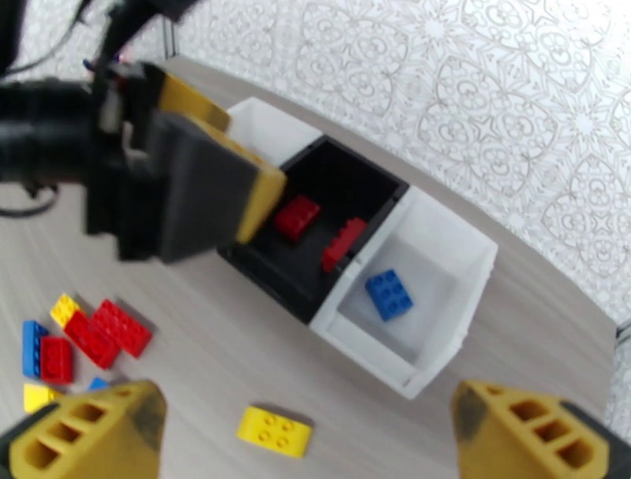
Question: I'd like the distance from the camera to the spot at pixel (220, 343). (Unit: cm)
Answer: 30.4cm

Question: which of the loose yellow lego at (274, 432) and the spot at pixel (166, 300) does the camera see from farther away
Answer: the spot at pixel (166, 300)

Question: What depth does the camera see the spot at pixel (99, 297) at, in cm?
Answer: 30.6cm

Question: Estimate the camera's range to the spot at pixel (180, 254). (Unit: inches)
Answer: 5.1in

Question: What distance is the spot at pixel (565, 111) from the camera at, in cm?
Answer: 30.3cm

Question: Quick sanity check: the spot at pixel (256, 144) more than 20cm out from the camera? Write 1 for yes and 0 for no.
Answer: 1

